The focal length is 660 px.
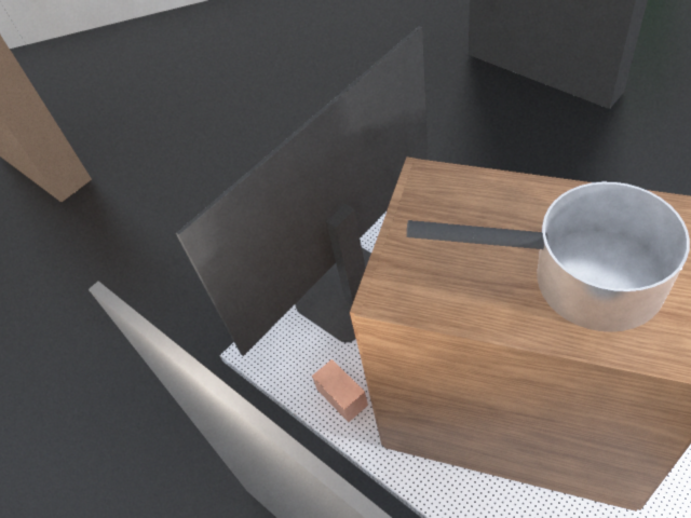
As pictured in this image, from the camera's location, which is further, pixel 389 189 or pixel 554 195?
pixel 389 189

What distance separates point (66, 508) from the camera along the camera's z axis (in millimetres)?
1915

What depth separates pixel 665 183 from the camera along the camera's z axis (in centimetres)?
233.6

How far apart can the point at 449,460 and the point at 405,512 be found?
658mm

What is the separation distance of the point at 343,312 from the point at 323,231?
0.828 ft

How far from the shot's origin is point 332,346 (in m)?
1.404

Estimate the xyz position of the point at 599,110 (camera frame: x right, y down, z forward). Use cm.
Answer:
(102.0, -59.6, 260.4)

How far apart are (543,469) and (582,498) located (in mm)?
117

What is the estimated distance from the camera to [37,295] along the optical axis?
2.410m

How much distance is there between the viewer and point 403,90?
1.241 m

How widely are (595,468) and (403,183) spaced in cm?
54.6

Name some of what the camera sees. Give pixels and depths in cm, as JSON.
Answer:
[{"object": "box", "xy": [340, 391], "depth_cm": 126.9}, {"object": "pot", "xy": [596, 250], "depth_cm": 88.4}, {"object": "monitor", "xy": [312, 206], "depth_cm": 119.0}]

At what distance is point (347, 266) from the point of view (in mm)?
1339

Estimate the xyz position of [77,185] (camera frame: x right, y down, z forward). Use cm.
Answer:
(-107.9, -29.8, 269.8)

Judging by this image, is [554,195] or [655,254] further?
[554,195]

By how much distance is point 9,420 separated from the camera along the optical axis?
2.115 meters

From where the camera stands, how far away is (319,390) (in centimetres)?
133.1
